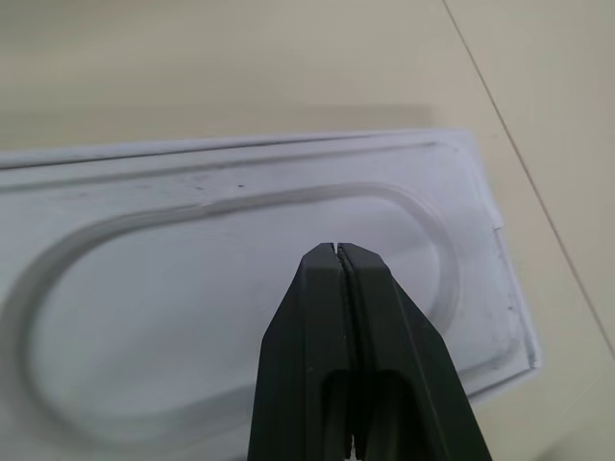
<question>What's the distance to the spot at pixel (411, 252) from the camera position in m? Tell me briefly.</question>
<answer>Around 0.127 m.</answer>
<question>Need the farther of the spot at pixel (609, 319) and the spot at pixel (422, 149) from the camera. Tell me briefly.</question>
<answer>The spot at pixel (609, 319) is deeper.</answer>
<question>From where this photo was taken, how far away is the spot at pixel (50, 355) in m? Tell me briefly.</question>
<answer>Approximately 0.084 m.</answer>
<question>Looking at this photo, what's the depth of the spot at pixel (169, 151) in m? Tell me briefly.</question>
<answer>It's 0.108 m away.</answer>
<question>What's the distance from my viewpoint to the spot at pixel (397, 296) in m? Tell me briefly.</question>
<answer>Around 0.071 m.</answer>
